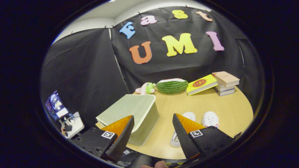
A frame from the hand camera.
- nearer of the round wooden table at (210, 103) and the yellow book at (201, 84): the round wooden table
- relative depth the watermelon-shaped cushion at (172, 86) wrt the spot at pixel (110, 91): -33.2 cm
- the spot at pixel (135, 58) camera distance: 91.0 cm
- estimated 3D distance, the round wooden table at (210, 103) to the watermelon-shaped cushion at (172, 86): 35.4 cm
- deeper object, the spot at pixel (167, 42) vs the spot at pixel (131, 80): the spot at pixel (131, 80)
